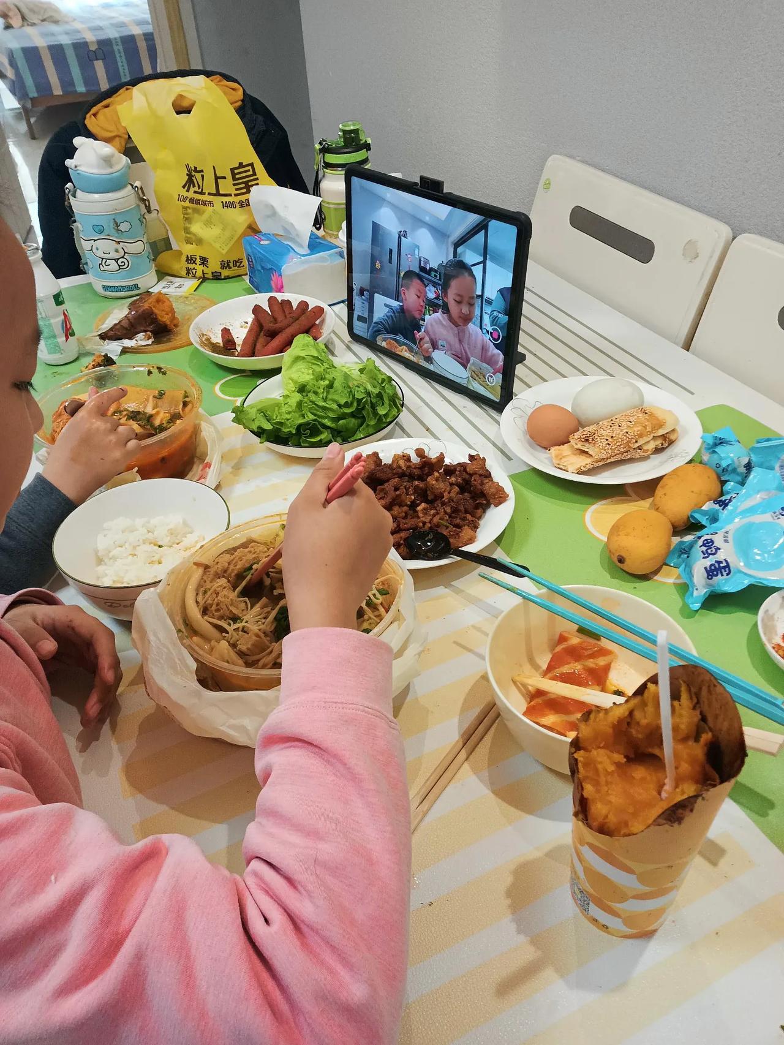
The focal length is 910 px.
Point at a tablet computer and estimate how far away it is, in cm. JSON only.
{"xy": [436, 282], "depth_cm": 83.6}
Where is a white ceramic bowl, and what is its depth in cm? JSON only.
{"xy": [538, 645], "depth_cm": 58.7}
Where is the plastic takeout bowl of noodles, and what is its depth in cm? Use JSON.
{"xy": [253, 614], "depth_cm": 58.6}
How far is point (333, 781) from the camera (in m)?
0.448
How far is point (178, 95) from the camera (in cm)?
109.9
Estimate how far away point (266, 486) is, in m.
0.777
